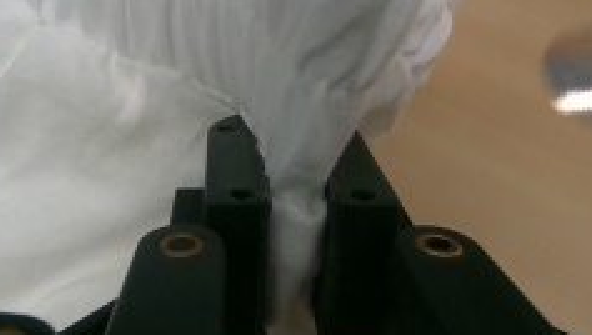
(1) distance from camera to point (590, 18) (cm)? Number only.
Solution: 24.3
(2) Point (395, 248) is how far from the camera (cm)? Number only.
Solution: 7.5
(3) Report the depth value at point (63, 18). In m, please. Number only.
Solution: 0.148
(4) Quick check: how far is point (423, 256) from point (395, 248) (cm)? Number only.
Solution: 0.4
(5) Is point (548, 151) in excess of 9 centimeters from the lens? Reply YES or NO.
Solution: YES
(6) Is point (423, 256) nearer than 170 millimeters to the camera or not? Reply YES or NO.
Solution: YES
